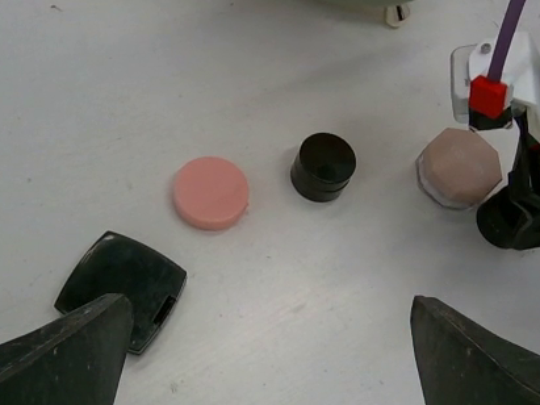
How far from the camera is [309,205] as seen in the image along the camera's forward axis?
41.0 cm

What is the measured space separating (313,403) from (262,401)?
35 mm

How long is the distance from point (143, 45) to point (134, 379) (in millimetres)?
277

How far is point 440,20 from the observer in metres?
0.54

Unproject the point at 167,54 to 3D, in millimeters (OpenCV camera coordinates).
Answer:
(-86, -124, 452)

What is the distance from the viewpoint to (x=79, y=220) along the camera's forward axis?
1.212 feet

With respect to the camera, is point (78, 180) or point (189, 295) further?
point (78, 180)

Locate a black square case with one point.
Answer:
(121, 288)

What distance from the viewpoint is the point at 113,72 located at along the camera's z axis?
0.43 meters

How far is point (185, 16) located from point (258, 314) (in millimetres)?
277

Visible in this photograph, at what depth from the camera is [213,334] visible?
34.9 centimetres

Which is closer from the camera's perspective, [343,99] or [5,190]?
[5,190]

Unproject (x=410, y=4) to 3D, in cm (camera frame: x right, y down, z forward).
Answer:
(14.5, -20.2, 54.3)

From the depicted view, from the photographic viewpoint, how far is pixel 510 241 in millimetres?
412

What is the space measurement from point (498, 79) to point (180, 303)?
0.24 meters

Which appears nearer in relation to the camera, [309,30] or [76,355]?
[76,355]

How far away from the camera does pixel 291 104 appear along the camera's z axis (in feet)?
1.49

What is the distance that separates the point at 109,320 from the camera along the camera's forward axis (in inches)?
5.28
